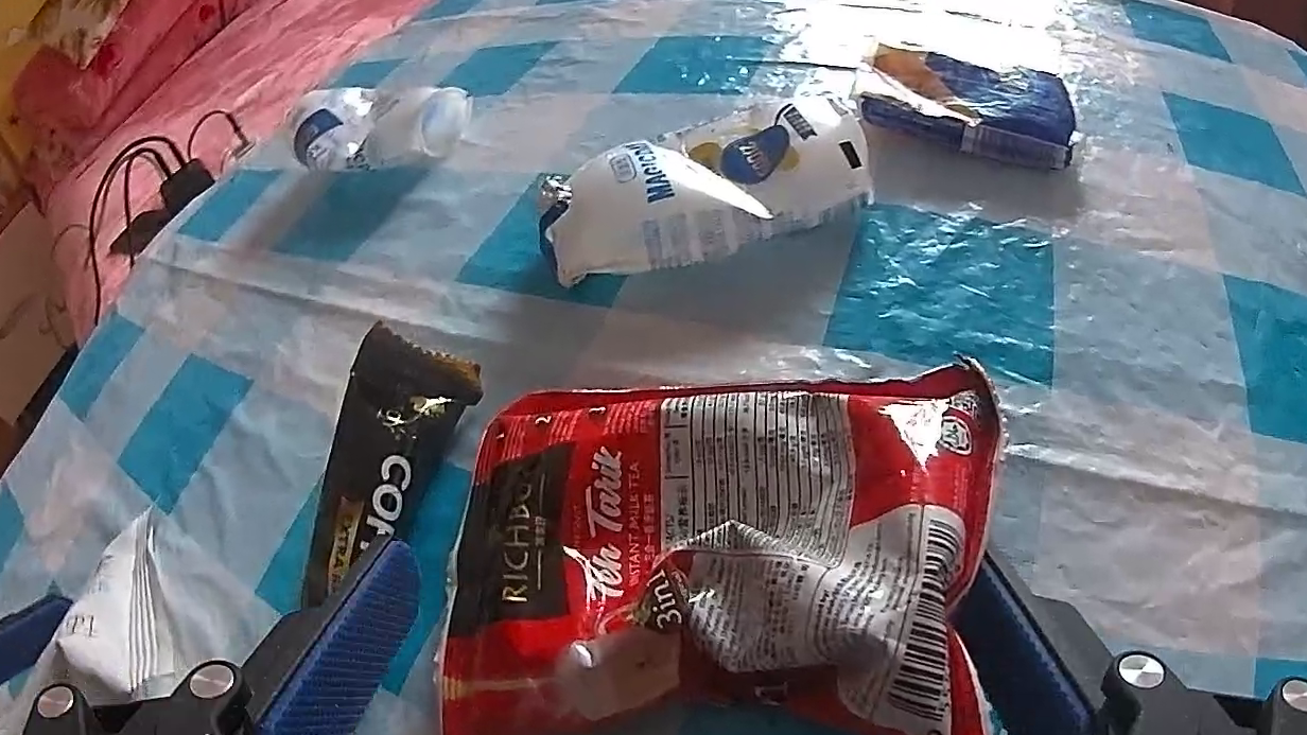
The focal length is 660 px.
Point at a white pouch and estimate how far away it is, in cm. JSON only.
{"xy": [711, 190], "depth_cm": 16.5}
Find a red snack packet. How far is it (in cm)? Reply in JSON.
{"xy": [782, 544], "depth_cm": 9.8}
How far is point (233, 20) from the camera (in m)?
1.211
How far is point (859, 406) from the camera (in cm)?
10.9
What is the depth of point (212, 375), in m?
0.191
